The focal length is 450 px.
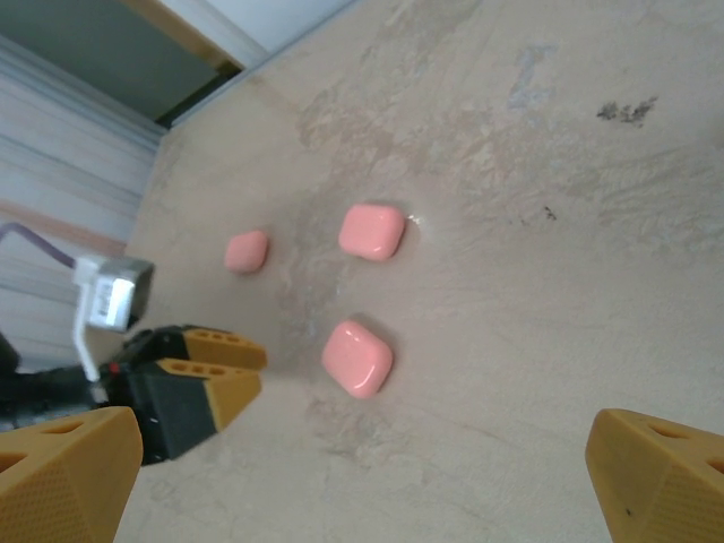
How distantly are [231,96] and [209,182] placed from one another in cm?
15.6

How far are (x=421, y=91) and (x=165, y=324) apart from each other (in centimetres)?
43.4

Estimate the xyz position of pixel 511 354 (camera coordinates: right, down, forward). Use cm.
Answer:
(9.1, 5.2, 26.7)

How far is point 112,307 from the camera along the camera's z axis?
0.887ft

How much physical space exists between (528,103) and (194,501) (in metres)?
0.454

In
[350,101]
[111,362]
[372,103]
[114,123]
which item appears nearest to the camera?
[111,362]

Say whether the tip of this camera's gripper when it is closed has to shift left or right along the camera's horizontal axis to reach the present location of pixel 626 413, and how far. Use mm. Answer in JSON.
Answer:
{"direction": "right", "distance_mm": 52}

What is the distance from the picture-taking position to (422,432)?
28.8 cm

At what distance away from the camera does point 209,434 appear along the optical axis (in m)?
0.274

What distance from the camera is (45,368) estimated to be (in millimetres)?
742

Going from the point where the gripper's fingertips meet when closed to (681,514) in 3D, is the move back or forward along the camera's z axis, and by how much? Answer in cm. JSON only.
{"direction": "back", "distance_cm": 2.6}

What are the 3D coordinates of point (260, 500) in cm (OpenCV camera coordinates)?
(-8.1, 19.1, 36.5)

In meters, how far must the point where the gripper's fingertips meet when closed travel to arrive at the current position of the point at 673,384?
0.190

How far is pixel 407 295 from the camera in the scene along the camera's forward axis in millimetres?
334

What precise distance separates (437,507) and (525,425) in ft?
0.244

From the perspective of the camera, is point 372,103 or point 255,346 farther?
point 372,103

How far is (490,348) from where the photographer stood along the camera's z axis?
0.907ft

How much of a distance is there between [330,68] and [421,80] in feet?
0.526

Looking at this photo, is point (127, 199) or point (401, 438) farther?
point (127, 199)

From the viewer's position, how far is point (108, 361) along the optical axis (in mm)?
287

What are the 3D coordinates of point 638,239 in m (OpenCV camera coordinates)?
(0.152, -0.016, 0.241)

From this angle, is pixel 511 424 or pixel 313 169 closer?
pixel 511 424

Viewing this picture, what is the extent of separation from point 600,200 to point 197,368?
0.890ft

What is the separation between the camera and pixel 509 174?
30.9 cm

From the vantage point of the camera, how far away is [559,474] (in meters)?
0.229

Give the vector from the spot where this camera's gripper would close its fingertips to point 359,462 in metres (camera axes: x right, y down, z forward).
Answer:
(-0.001, 0.103, 0.220)

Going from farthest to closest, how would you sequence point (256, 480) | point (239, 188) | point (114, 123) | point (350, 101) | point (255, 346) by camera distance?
point (114, 123) → point (239, 188) → point (350, 101) → point (256, 480) → point (255, 346)
